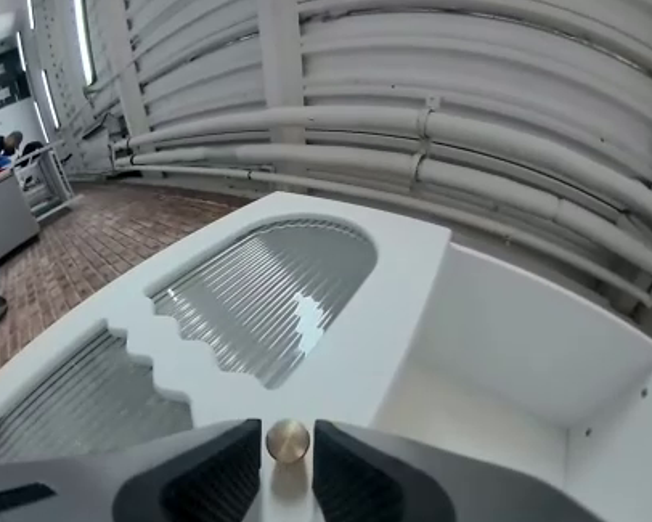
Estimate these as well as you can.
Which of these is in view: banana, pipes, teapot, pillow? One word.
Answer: Pipes
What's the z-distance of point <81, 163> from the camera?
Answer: About 266.0 centimeters
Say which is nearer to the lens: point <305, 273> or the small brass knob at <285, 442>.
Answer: The small brass knob at <285, 442>
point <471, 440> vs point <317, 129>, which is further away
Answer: Point <317, 129>
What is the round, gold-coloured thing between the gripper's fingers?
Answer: A knob
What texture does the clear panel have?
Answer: It is ribbed, with parallel ridges running across it.
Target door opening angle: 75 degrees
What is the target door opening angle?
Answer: 75 degrees
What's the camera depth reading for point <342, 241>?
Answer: About 30.5 centimeters
